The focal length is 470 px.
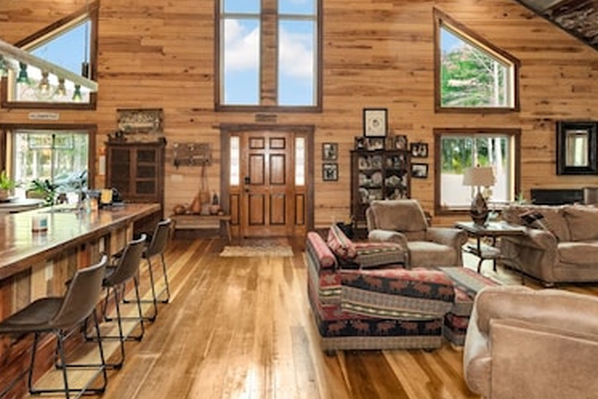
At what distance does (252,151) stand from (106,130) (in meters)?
2.48

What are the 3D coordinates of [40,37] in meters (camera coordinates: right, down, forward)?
(-4.32, -2.72, 7.66)

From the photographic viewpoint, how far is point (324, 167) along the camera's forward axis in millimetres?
8185

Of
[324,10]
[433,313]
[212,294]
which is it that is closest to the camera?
[433,313]

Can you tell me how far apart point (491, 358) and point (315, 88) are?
22.4 feet

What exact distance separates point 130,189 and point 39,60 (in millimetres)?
3860

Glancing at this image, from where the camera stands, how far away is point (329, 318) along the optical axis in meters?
3.41

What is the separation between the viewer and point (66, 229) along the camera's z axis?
3.26m

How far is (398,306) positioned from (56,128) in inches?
267

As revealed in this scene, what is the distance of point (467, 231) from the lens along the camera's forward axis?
212 inches

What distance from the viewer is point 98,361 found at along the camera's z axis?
10.7ft

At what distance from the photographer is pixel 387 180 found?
811 cm

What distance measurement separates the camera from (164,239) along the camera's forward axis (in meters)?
4.04

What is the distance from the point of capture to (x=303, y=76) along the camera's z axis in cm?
814

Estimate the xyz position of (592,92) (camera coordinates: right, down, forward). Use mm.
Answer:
(5187, -1920, 8342)

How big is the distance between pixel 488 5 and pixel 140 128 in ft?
21.0

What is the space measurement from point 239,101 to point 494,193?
4.87 m

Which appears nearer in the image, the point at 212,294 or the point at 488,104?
the point at 212,294

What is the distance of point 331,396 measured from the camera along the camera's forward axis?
2.84 m

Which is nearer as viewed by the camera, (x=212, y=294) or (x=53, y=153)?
(x=212, y=294)

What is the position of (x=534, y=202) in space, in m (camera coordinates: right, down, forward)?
(4.06, 0.03, 8.28)

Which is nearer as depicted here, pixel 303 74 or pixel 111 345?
pixel 111 345

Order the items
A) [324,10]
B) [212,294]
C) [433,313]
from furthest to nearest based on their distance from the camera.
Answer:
[324,10], [212,294], [433,313]
